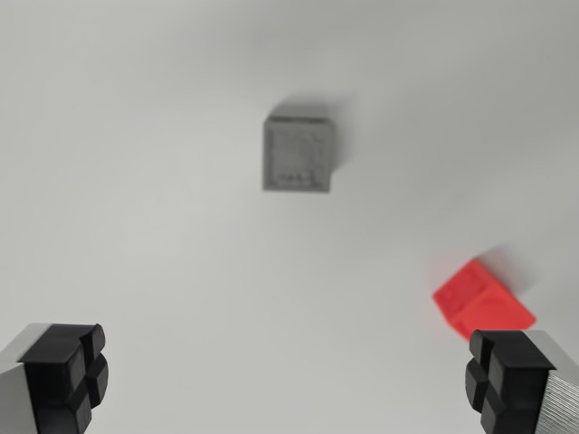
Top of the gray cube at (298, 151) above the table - 5.2 centimeters
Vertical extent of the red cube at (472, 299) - 5.2 centimeters
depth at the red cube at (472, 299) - 38.9 centimeters
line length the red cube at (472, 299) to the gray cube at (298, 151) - 19.4 centimeters
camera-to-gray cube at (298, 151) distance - 35.4 centimeters
